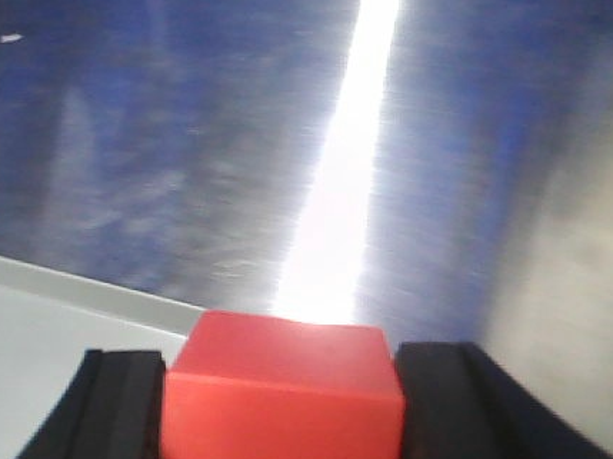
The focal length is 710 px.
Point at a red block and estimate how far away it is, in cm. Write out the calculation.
Pixel: (283, 416)
Edges: (161, 440), (398, 445)
Apparent size = √((398 − 161)² + (445 − 440)²) = 237 px
Real size ≈ 3.3 cm
Distance = focal length × real size ÷ apparent size = 710 × 3.3 ÷ 237 = 9.9 cm
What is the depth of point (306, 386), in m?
0.10
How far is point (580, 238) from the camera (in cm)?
32.4
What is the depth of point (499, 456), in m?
0.09
